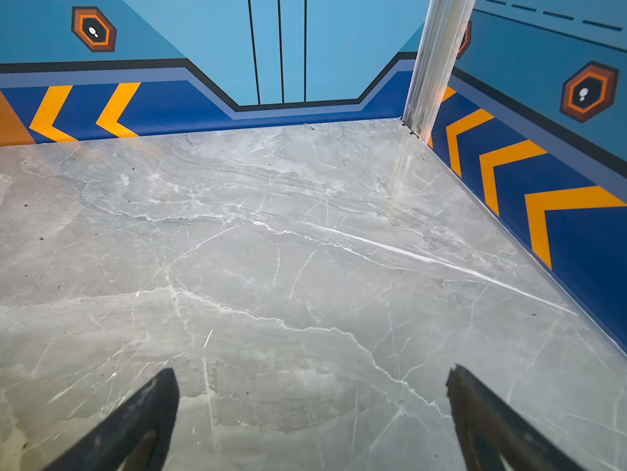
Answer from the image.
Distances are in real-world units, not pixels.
Measured point to point, the spot at pixel (24, 353) and the spot at pixel (210, 455) are 14.3 cm apart.
When the spot at pixel (549, 113) and the spot at pixel (508, 319) are compared by distance to the camera, the closer is the spot at pixel (508, 319).
The distance between the camera and the spot at pixel (263, 315) comes out to 20.5 cm.
Relative to the camera, the spot at pixel (193, 23) sits at a depth of 33.7 cm.
Of the spot at pixel (24, 353) and the spot at pixel (210, 455), nearest the camera position is the spot at pixel (210, 455).
Taking depth into account, the spot at pixel (263, 315) and the spot at pixel (508, 319) are 18.4 cm apart.
